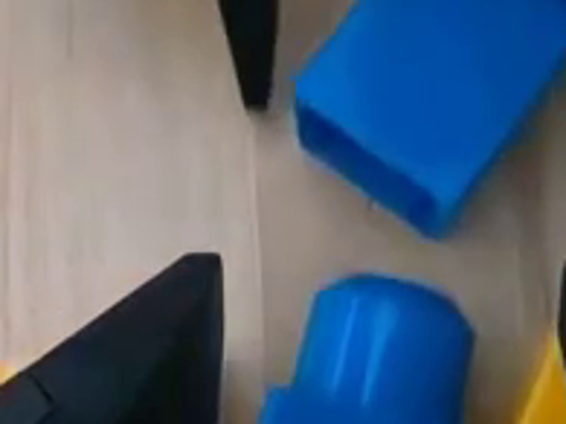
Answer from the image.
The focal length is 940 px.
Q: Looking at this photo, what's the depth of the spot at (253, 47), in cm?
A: 16.2
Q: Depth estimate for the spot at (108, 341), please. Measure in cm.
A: 8.3
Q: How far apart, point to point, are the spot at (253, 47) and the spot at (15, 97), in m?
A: 0.050
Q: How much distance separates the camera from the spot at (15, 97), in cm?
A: 18.0
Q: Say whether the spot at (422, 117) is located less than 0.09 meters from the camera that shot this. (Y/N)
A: N
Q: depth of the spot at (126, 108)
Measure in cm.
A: 17.8
